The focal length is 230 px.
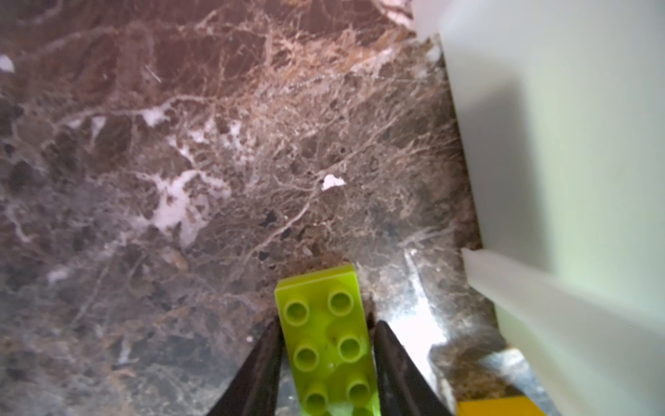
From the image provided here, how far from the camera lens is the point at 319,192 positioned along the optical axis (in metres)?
0.095

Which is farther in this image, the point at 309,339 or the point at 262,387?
the point at 309,339

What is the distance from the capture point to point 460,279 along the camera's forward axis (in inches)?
3.79

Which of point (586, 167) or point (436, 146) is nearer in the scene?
point (586, 167)

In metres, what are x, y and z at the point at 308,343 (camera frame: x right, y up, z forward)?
(-0.006, -0.048, 0.084)

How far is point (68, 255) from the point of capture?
0.096m

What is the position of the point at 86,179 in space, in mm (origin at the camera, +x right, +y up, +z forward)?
(-97, 8, 95)

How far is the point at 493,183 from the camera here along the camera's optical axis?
7.9 cm

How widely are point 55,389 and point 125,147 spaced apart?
0.100 m

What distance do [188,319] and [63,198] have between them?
0.068 m

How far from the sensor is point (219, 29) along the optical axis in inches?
3.63

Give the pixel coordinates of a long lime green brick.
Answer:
(324,335)

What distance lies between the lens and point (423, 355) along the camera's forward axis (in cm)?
9.8

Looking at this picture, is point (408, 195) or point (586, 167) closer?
point (586, 167)

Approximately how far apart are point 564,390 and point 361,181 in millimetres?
82

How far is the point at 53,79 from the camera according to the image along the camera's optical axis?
3.65 inches

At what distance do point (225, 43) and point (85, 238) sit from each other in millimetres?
94

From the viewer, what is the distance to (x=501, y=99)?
66mm
